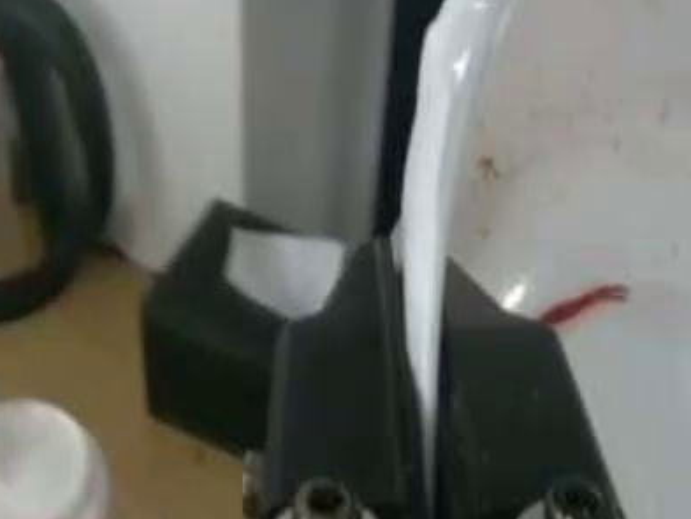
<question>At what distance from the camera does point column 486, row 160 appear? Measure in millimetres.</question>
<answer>Looks like 182mm.</answer>
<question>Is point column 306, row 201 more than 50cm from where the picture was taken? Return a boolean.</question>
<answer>true</answer>
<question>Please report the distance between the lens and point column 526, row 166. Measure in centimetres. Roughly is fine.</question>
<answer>I'd say 19cm.</answer>
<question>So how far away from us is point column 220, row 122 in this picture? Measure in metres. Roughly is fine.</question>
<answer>Point column 220, row 122 sits about 0.72m away.</answer>
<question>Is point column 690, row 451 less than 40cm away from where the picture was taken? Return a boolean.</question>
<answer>true</answer>
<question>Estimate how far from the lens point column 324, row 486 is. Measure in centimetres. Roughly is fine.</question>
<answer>The depth is 9cm.</answer>
